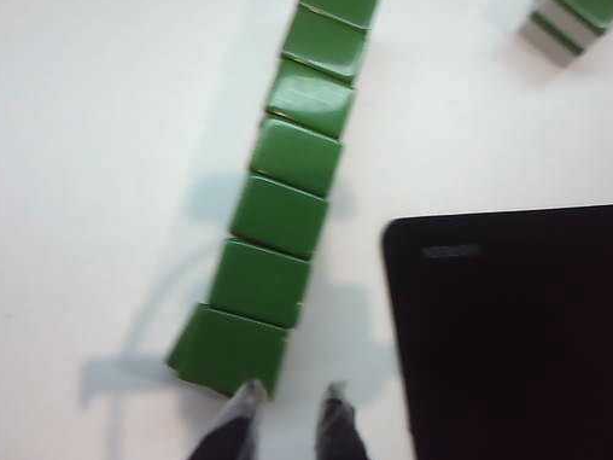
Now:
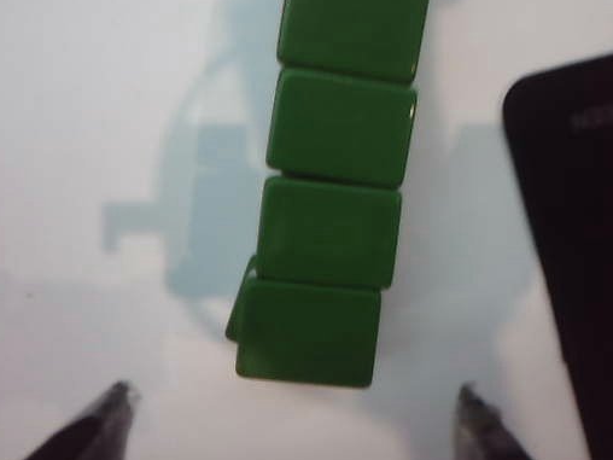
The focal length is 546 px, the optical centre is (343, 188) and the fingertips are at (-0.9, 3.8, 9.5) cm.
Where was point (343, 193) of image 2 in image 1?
[273, 256]
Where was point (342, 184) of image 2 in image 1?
[273, 251]
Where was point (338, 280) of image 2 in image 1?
[260, 315]
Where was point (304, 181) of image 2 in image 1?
[250, 244]
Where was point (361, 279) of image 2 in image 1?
[275, 317]
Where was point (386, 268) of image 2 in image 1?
[293, 313]
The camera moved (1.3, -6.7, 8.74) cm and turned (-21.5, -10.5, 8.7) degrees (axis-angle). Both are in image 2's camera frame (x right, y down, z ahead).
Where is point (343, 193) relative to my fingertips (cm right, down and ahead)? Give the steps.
In image 1: (273, 256)
Lens distortion: small
Corrected for the turn = (273, 256) rotated by (21.5, 10.5, -8.7) degrees = (369, 51)
Disparity in y = 51 − 193 = -142 px
Pixels from centre = 51 − 188 = -137 px
Depth = (focal length × move down − pixels from centre × move ahead) / disparity = (546 × (-6.7) − (-137) × 8.74) / (-142) = (-3658.2 − (-1197.38)) / (-142) = -2460.82 / (-142) = 17.3 cm
Right of the camera = (x − centre x) × depth / focal length = (343 − 343) × 17.3 / 546 = 0.0 cm
Down from the camera = (y − centre y) × depth / focal length = (193 − 188) × 17.3 / 546 = 0.2 cm
Offset = (right, down, depth) − fingertips = (0.0, 0.2, 17.3) − (-0.9, 3.8, 9.5) = (0.9, -3.6, 7.8) cm
Is that point where the fingertips would close? no
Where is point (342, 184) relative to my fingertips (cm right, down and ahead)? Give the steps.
In image 1: (273, 251)
Lens distortion: small
Corrected for the turn = (273, 251) rotated by (21.5, 10.5, -8.7) degrees = (368, 45)
Disparity in y = 45 − 184 = -139 px
Pixels from centre = 45 − 188 = -143 px
Depth = (focal length × move down − pixels from centre × move ahead) / disparity = (546 × (-6.7) − (-143) × 8.74) / (-139) = (-3658.2 − (-1249.82)) / (-139) = -2408.38 / (-139) = 17.3 cm
Right of the camera = (x − centre x) × depth / focal length = (342 − 343) × 17.3 / 546 = 0.0 cm
Down from the camera = (y − centre y) × depth / focal length = (184 − 188) × 17.3 / 546 = -0.1 cm
Offset = (right, down, depth) − fingertips = (0.0, -0.1, 17.3) − (-0.9, 3.8, 9.5) = (0.9, -3.9, 7.8) cm
Is that point where the fingertips would close? no
